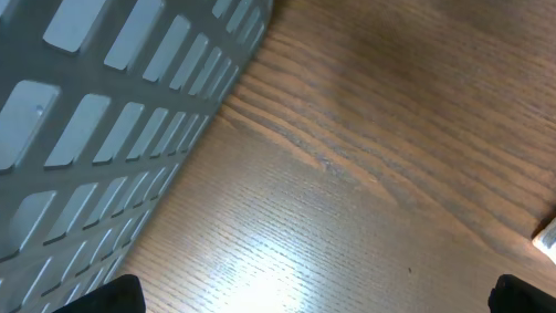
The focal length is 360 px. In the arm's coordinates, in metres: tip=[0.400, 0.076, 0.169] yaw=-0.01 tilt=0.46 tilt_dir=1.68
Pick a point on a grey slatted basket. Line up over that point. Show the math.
Grey slatted basket: at (105, 52)
Where the gripper would land: (326, 213)
Offset right in the image ~ -0.069 m
Offset up in the image ~ 0.071 m
Image right, in the arm's axes = (cos(yaw), sin(yaw)) = (cos(-0.01), sin(-0.01)) = (1.000, -0.010)
Image up, in the arm's axes = (-sin(yaw), cos(yaw)) = (0.010, 1.000)
Move = offset right * image right + offset up * image up = -0.069 * (1.000, -0.010) + 0.071 * (0.010, 1.000) = (-0.068, 0.072) m
Goal = tip + move = (0.400, 0.076) + (-0.068, 0.072) = (0.332, 0.148) m
Length of the move = sqrt((-0.068)**2 + 0.072**2) = 0.099 m
Lined up already (within 0.02 m)? 0.099 >= 0.02, so no
